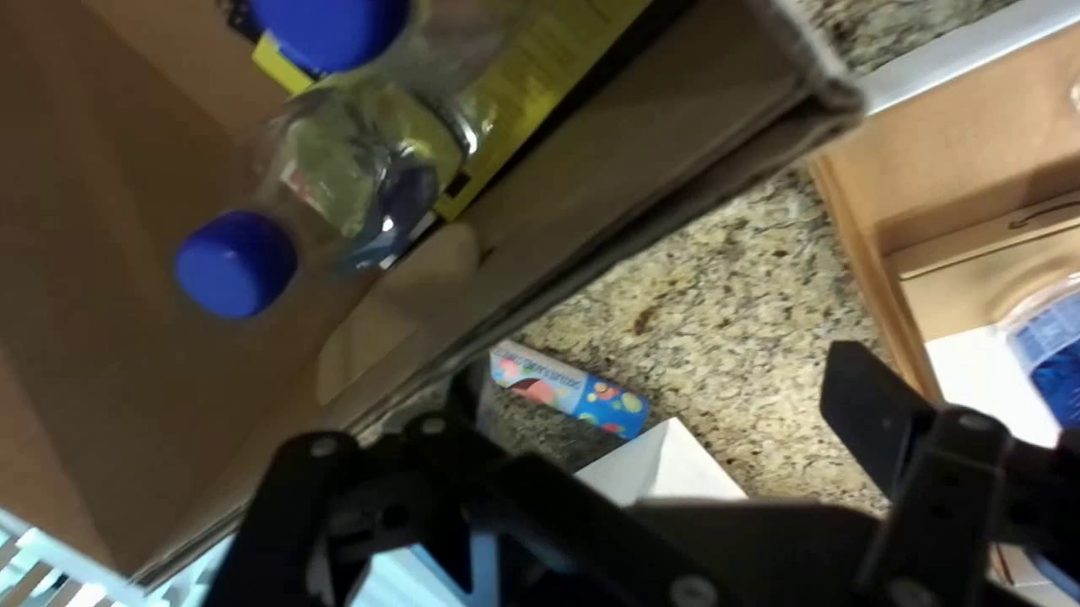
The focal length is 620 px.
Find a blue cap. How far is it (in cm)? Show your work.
Position in the image: (238, 254)
Edges: (198, 302), (276, 224)
Size in pixels = √((276 − 198)² + (302 − 224)²) = 110 px
Actual size ≈ 3.3 cm
Distance from the camera = focal length × actual size ÷ size in pixels = 620 × 3.3 ÷ 110 = 18.6 cm
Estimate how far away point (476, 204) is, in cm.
34.3
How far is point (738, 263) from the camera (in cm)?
40.4
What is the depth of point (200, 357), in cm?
32.5
